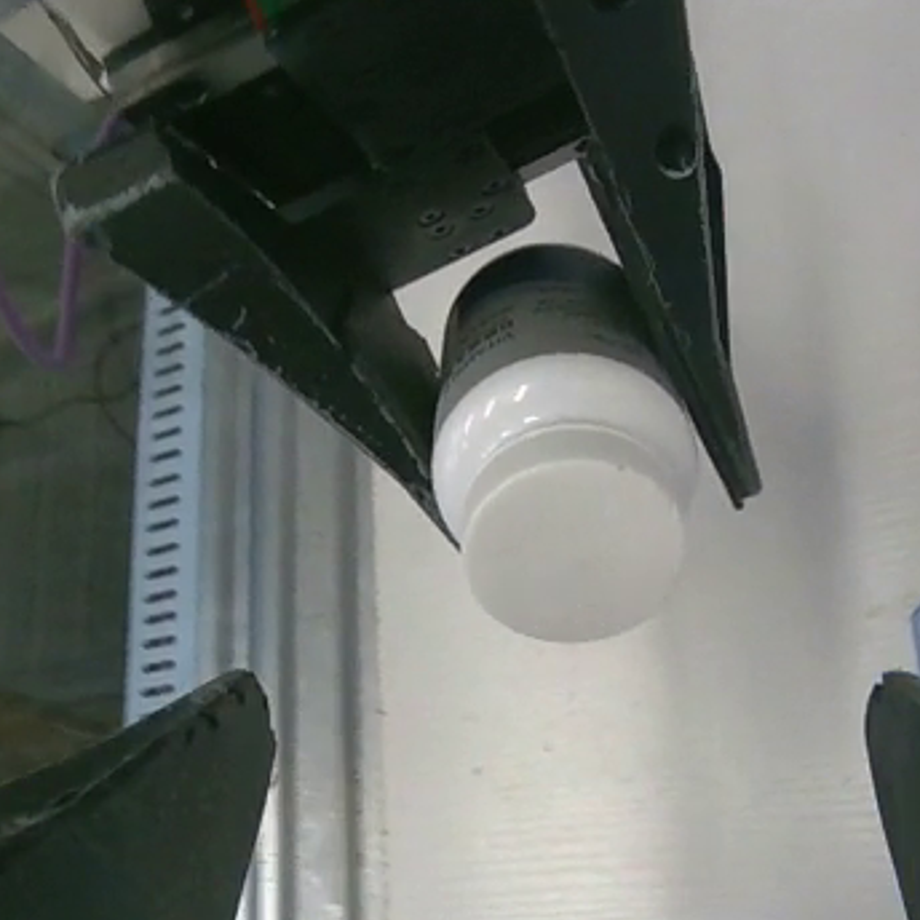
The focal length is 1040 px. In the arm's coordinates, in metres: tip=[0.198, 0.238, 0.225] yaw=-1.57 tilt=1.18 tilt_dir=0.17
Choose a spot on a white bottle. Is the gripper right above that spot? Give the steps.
White bottle: at (562, 429)
Where the gripper would land: (809, 784)
Offset right in the picture ~ -0.007 m
Offset up in the picture ~ 0.047 m
Picture right, in the arm's axes = (cos(yaw), sin(yaw)) = (cos(-1.57), sin(-1.57)) = (0.001, -1.000)
Picture up, in the arm's axes = (-sin(yaw), cos(yaw)) = (1.000, 0.001)
Move = offset right * picture right + offset up * picture up = -0.007 * (0.001, -1.000) + 0.047 * (1.000, 0.001) = (0.047, 0.007) m
New position = tip + move = (0.198, 0.238) + (0.047, 0.007) = (0.245, 0.245) m
Distance to move = sqrt(0.047**2 + 0.007**2) = 0.048 m
Lined up (within 0.02 m)? 0.048 >= 0.02, so no
